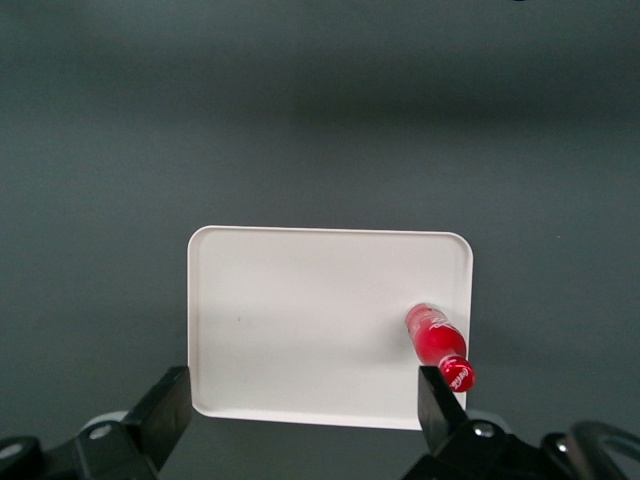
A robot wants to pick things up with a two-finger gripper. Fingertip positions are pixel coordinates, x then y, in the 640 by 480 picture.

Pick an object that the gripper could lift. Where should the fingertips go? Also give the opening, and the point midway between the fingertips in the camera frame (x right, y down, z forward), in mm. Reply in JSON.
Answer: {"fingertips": [[429, 385], [466, 330]], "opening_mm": 66, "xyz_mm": [120, 115, 375]}

